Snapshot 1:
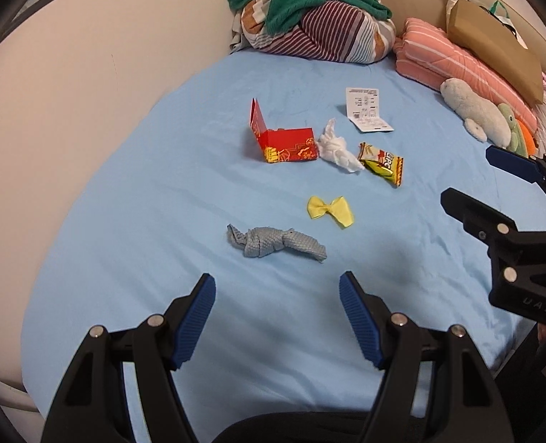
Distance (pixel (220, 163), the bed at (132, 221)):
7.5 inches
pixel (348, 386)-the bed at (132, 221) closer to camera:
pixel (348, 386)
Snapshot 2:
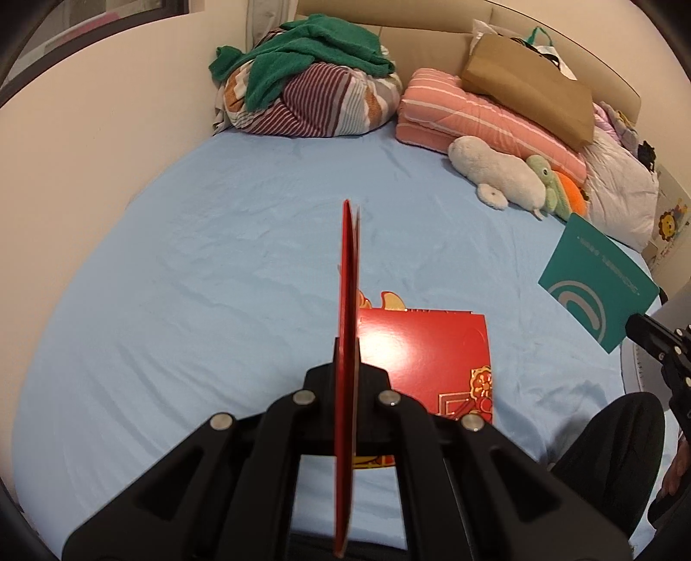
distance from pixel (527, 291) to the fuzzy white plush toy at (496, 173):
11.7 inches
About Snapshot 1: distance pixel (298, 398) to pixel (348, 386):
2.5 inches
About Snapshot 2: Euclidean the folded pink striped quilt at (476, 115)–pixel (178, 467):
30.7 inches
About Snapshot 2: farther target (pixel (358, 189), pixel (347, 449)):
pixel (358, 189)
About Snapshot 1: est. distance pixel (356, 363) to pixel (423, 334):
8.0 inches
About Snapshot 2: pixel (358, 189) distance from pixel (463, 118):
14.1 inches
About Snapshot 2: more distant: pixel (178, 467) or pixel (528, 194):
pixel (528, 194)
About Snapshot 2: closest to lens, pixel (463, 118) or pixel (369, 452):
pixel (369, 452)
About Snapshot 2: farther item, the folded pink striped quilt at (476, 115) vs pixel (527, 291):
the folded pink striped quilt at (476, 115)
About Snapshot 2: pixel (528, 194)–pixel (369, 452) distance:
26.4 inches
